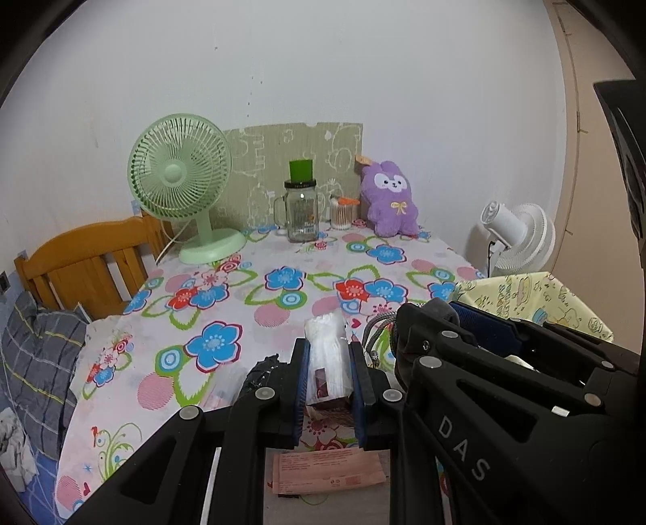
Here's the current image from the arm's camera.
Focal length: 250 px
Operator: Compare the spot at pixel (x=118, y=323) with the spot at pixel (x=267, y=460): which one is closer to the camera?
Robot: The spot at pixel (x=267, y=460).
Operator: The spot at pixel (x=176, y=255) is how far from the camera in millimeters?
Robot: 551 millimeters.
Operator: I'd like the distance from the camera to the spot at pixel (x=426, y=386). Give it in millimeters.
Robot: 61 millimeters.
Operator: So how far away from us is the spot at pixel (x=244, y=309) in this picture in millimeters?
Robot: 368 millimeters.
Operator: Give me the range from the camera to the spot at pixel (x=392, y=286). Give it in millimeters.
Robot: 415 millimeters.
